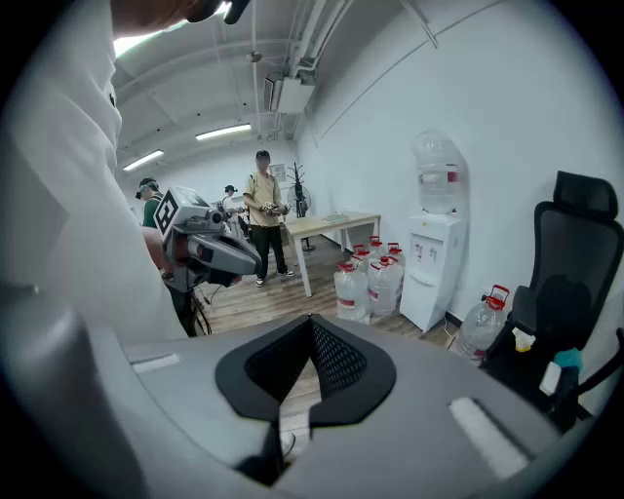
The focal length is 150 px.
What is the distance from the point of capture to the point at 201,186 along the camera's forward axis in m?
3.71

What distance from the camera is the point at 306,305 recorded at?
1.49 m

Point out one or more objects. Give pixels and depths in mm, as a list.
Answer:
- wooden table (327, 226): 1452 mm
- dispenser (433, 254): 769 mm

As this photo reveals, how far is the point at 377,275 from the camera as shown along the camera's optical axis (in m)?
1.09

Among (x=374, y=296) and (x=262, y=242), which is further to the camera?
(x=262, y=242)

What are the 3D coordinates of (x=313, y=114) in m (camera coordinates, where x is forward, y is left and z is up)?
(2.497, -0.043, 2.766)

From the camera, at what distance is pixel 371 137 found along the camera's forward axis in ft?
4.41

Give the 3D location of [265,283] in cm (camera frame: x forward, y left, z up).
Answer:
(205.5, 66.7, -55.1)

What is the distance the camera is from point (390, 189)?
1.32 m

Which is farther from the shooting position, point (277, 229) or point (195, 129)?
point (195, 129)

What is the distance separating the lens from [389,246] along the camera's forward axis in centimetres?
135.3

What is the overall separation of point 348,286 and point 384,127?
1537 millimetres

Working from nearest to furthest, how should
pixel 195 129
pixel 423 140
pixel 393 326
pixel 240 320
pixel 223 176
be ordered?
pixel 423 140 → pixel 393 326 → pixel 240 320 → pixel 195 129 → pixel 223 176

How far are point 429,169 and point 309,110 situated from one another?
10.436ft

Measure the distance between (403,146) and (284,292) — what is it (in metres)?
2.00

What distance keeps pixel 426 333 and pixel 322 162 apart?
10.095 feet

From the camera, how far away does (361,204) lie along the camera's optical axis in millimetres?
1875

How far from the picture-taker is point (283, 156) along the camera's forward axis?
4.26 meters
